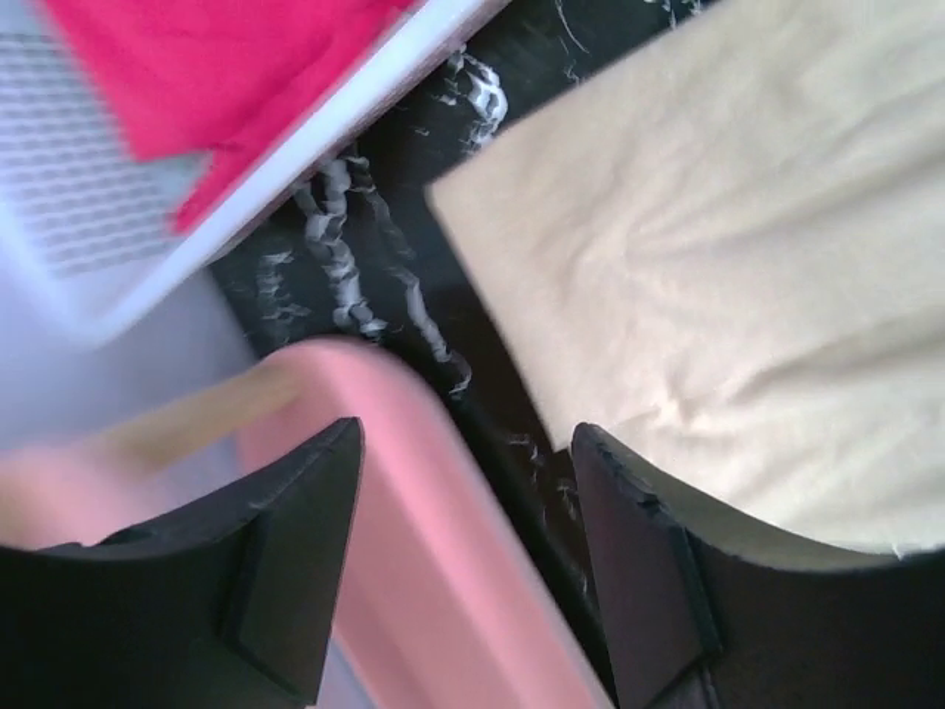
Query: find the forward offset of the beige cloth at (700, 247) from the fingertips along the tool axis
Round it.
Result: About 0.14 m along the axis.
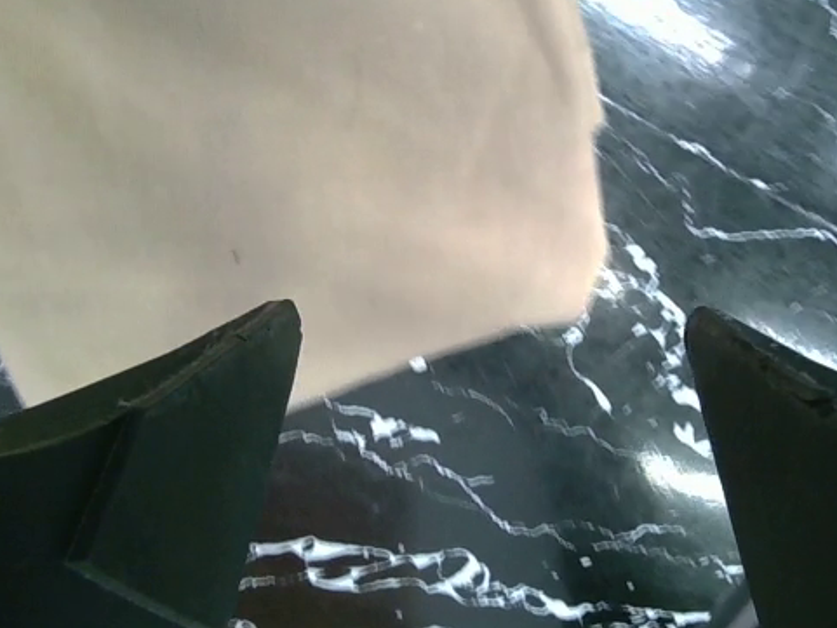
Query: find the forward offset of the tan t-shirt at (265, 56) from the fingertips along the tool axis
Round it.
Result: About 0.06 m along the axis.
